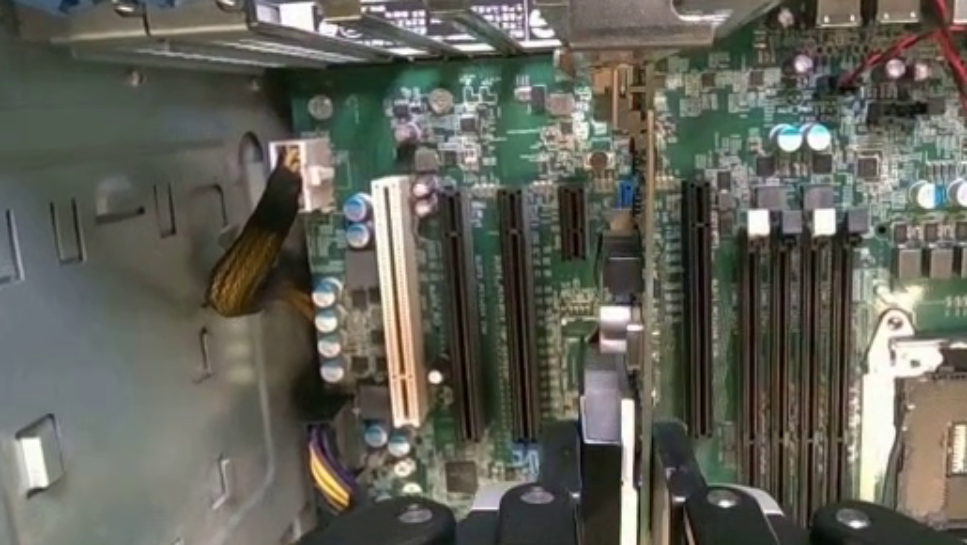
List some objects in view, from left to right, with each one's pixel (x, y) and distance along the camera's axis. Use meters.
- black cable bundle: [243, 280], 0.193 m
- white PCI slot: [393, 215], 0.244 m
- black memory slot: [466, 380], 0.259 m
- black memory slot: [519, 294], 0.252 m
- black memory slot: [571, 198], 0.245 m
- black memory slot: [695, 217], 0.240 m
- black memory slot: [753, 444], 0.259 m
- black memory slot: [783, 249], 0.240 m
- black memory slot: [838, 365], 0.252 m

